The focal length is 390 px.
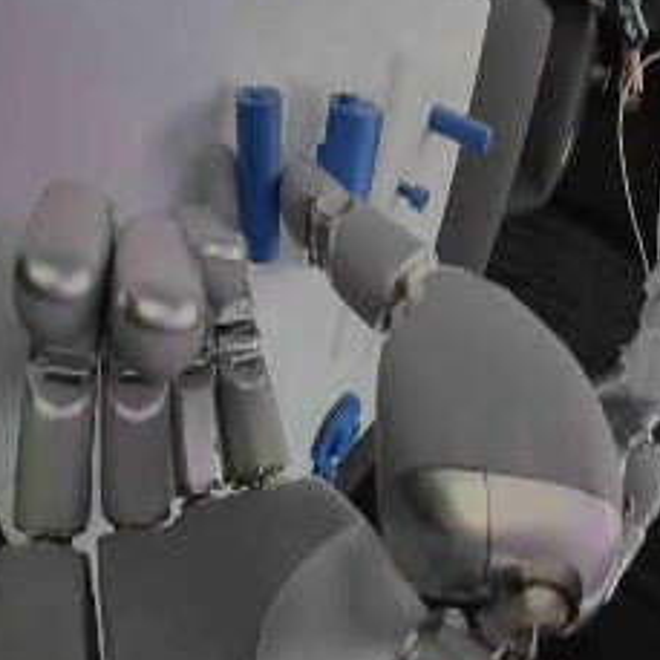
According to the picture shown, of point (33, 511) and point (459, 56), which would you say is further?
point (459, 56)

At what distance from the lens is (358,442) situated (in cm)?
47.2

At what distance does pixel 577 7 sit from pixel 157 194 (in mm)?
1505

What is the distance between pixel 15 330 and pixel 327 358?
0.671ft

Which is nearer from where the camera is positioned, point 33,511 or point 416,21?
point 33,511

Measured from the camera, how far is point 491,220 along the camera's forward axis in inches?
23.88

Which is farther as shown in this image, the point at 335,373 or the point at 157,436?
the point at 335,373

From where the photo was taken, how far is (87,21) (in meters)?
0.071

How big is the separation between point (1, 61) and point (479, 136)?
241 mm

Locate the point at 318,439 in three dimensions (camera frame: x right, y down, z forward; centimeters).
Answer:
(-0.9, 7.4, 32.4)

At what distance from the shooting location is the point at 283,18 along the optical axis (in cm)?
11.8

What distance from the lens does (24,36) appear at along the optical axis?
0.199 feet

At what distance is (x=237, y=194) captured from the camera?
0.455 feet

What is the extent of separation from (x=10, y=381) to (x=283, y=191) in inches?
4.17

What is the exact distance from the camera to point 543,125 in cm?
118.6

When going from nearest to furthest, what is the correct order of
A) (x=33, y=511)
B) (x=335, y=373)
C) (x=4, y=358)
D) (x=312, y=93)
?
(x=33, y=511), (x=4, y=358), (x=312, y=93), (x=335, y=373)

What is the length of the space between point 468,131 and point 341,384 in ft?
0.603

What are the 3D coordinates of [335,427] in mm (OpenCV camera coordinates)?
(5, 66, 324)

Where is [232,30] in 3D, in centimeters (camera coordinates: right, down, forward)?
(-3.1, -7.7, 10.5)

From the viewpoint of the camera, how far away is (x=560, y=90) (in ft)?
3.647

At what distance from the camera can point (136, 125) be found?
3.78 inches

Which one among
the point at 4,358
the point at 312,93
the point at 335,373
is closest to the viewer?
the point at 4,358

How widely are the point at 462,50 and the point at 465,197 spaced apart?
18.0 centimetres
